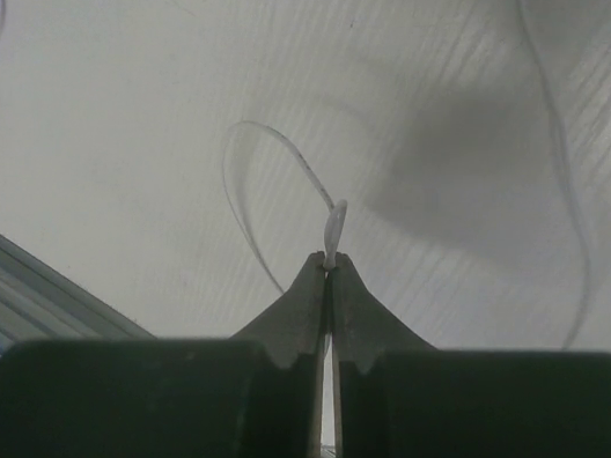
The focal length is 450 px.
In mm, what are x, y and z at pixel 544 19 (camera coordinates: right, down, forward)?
(72, -63, 130)

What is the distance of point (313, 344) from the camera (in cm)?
8.2

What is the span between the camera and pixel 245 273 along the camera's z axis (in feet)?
0.70

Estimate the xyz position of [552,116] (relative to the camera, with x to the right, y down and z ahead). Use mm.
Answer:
(79, -36, 138)

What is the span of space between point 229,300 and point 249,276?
19 millimetres

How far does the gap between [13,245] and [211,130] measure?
17.2cm

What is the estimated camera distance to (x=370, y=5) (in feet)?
0.49

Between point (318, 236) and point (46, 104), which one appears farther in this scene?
point (46, 104)

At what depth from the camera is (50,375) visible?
0.03 metres

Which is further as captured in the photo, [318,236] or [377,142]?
[318,236]

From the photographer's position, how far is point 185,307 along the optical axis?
0.24 meters

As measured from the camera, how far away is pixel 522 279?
0.16m

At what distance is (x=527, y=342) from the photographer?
169 millimetres

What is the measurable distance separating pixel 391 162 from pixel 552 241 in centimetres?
6.3

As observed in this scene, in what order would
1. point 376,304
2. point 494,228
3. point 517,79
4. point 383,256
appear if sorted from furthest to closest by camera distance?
point 383,256 > point 494,228 > point 517,79 > point 376,304

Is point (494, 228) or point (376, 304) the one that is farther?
point (494, 228)

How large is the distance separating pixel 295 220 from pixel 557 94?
0.11 m

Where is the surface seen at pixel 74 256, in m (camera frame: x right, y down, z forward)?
(-0.130, 0.015, 0.261)

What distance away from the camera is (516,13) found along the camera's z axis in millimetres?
132

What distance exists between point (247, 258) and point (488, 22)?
0.14 meters

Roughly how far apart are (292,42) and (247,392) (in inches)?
5.98

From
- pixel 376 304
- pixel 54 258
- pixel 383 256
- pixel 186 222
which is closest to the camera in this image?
pixel 376 304

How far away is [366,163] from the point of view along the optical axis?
6.68 inches
